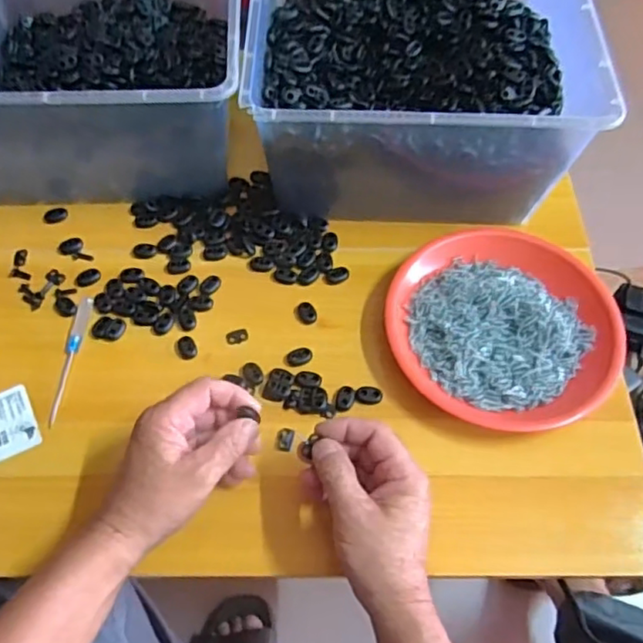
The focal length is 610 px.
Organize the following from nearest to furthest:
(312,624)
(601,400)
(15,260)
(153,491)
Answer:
(153,491) → (601,400) → (15,260) → (312,624)

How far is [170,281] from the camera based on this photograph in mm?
564

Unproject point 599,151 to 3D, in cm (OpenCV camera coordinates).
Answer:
(74.0, -45.0, 170.0)

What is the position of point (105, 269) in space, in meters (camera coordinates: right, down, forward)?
(-0.202, -0.048, 0.572)

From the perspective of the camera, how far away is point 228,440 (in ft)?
1.39

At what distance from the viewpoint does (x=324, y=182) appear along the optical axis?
23.96 inches

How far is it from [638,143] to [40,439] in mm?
1658

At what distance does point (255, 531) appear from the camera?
451 millimetres

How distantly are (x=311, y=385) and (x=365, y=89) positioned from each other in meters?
0.30

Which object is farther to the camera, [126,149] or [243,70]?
[126,149]

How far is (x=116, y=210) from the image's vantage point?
60.4cm

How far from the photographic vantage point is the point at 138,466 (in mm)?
401

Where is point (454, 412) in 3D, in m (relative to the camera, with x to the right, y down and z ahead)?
(0.107, 0.074, 0.494)

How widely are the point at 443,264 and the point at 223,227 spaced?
211 mm

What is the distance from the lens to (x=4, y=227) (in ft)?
1.96

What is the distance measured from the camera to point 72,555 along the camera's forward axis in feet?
1.24

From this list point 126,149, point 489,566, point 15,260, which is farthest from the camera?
point 126,149

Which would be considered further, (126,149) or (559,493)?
(126,149)

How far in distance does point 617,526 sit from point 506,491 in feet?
0.28

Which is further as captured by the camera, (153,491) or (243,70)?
(243,70)

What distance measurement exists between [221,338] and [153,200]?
0.562ft

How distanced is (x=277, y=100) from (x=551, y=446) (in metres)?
0.37

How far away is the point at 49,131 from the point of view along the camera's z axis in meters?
0.62
